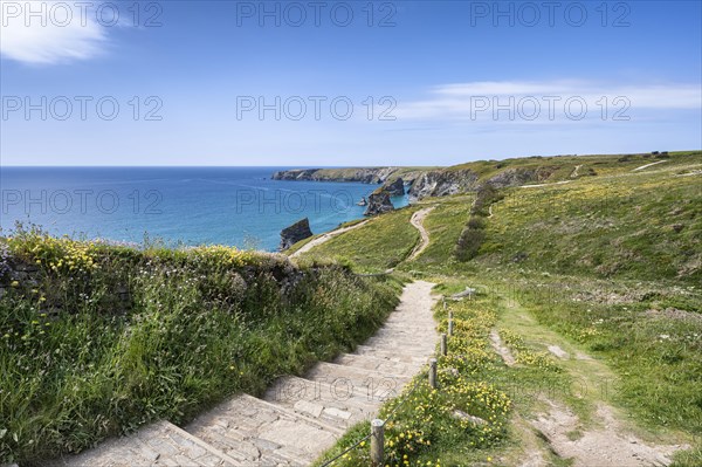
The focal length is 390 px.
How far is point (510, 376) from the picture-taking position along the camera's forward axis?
978 cm

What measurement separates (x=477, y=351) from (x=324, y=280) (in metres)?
6.26

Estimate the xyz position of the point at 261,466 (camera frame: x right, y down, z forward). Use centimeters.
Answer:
(-126, 329, 552)

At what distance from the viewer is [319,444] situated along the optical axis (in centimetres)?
621

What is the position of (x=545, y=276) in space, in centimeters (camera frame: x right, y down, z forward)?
(1676, 372, 3359)

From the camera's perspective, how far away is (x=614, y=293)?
22.4m

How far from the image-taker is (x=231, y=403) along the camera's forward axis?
7.38 m

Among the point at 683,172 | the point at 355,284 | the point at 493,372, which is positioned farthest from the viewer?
the point at 683,172

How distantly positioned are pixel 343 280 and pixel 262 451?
10.7m

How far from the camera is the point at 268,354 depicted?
9.03 metres

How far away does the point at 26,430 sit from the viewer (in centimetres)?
545

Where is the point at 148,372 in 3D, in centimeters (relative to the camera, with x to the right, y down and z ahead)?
(-367, 252, 706)

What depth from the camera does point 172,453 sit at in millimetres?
5594

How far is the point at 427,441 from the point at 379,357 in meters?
5.33

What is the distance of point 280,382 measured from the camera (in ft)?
28.7

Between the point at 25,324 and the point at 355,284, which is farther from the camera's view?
the point at 355,284

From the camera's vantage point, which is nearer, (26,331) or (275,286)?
(26,331)

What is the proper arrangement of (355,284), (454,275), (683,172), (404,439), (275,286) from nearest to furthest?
(404,439), (275,286), (355,284), (454,275), (683,172)

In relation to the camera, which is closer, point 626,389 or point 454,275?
point 626,389

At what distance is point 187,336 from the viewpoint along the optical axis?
8.41 m

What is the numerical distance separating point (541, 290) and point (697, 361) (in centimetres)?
1340

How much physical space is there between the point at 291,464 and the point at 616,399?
7.69 metres

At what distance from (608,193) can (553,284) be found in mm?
36177
